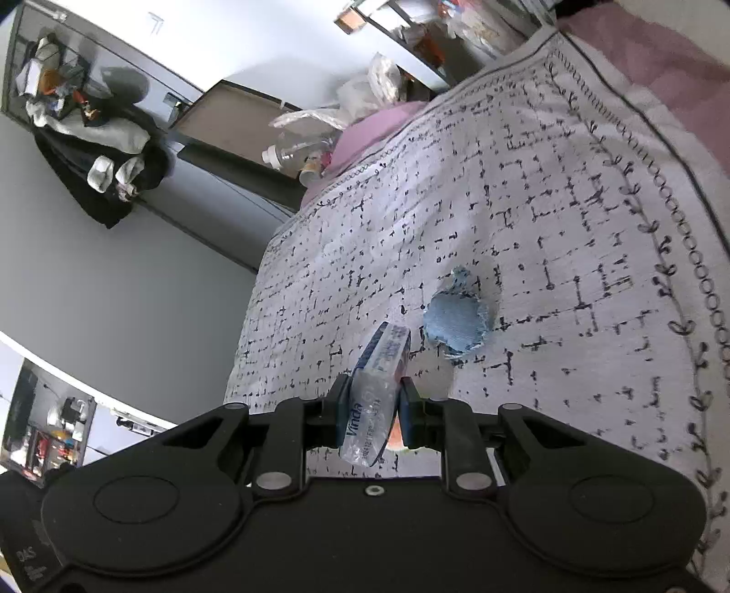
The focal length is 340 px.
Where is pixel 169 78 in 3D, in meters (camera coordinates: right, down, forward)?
(-0.732, -0.799, 0.856)

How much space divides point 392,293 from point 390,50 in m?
0.483

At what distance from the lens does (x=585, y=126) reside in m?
0.253

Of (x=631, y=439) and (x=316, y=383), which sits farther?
(x=316, y=383)

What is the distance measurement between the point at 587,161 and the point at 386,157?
0.347m

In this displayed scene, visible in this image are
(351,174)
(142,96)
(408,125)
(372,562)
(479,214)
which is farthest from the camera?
(142,96)

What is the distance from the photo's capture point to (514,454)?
7.0 centimetres

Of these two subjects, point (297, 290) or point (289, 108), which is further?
point (289, 108)

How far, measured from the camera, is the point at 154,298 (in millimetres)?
1329

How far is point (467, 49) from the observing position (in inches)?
27.65

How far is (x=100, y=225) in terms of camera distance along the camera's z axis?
1.167 meters

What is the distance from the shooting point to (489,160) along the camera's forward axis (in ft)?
1.060

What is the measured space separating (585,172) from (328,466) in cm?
36.3

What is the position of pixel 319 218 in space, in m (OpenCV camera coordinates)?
(-0.100, -0.151, 0.599)

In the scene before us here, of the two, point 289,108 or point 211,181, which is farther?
point 211,181

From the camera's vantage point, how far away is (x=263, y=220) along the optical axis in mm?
1461

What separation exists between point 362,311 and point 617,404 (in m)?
0.275

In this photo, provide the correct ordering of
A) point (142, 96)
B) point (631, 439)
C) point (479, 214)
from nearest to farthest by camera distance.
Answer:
point (631, 439)
point (479, 214)
point (142, 96)

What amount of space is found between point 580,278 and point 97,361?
1558mm

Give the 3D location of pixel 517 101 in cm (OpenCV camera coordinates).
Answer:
(17.2, -24.1, 33.3)

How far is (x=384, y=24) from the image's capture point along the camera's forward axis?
0.717m

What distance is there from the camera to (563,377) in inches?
7.40

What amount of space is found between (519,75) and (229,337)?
62.73 inches
